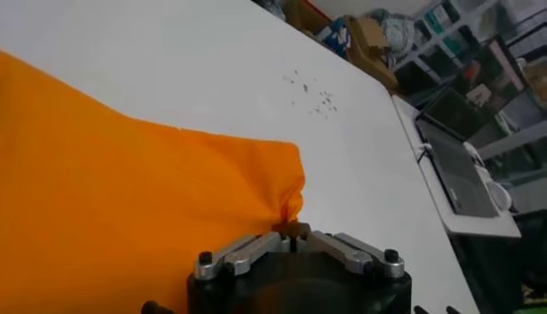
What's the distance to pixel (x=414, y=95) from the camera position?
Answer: 259.1 centimeters
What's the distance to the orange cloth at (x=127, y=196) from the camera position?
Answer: 20.3 centimeters
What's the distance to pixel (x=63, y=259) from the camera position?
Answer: 16.5 centimeters
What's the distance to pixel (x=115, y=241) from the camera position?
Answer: 18.6 centimeters
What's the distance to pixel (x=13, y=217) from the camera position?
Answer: 16.0 centimeters
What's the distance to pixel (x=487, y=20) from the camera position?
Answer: 209.8 centimeters
